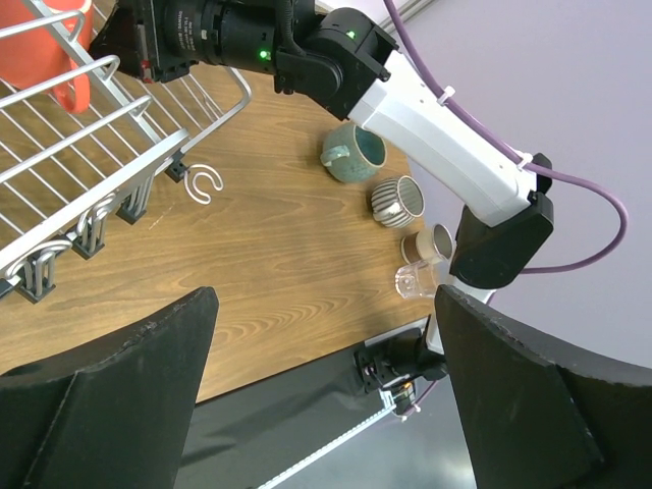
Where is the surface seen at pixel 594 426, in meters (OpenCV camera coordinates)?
(0.041, 0.028, 0.061)

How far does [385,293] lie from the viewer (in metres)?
0.773

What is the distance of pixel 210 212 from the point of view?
53.9 centimetres

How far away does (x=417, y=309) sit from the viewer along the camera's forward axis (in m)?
0.836

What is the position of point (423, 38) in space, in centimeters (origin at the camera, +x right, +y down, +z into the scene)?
(23.2, -51.8, 97.8)

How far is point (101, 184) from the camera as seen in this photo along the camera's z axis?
0.222 metres

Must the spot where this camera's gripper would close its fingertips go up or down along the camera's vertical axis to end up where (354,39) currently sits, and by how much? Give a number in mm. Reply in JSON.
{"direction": "up", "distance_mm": 188}

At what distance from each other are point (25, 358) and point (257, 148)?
40.6 centimetres

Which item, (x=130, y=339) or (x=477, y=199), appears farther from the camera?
(x=477, y=199)

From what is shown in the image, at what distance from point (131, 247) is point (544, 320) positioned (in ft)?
2.649

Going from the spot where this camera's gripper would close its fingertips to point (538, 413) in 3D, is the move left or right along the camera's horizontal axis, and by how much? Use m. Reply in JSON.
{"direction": "right", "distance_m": 0.043}

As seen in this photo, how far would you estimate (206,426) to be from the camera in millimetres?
462

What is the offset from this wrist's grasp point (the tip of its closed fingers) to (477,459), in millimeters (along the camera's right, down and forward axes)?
(43, 42, -39)

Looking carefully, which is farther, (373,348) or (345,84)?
(373,348)

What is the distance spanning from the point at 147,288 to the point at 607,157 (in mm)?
821

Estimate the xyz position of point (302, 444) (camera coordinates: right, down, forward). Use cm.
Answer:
(-3.8, 27.3, 54.8)

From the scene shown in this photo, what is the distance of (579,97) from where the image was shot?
2.521 feet

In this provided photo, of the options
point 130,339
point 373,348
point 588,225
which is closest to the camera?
point 130,339

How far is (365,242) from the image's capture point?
0.763 meters

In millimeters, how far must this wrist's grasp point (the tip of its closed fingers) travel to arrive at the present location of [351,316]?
550

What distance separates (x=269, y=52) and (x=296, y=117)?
0.388 metres

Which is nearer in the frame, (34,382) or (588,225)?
(34,382)

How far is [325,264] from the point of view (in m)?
0.673

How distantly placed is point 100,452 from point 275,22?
32.7cm

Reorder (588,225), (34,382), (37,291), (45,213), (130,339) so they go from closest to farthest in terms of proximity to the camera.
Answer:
(34,382)
(130,339)
(37,291)
(45,213)
(588,225)

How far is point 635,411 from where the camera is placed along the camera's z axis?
5.3cm

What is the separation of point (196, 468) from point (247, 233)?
0.299 metres
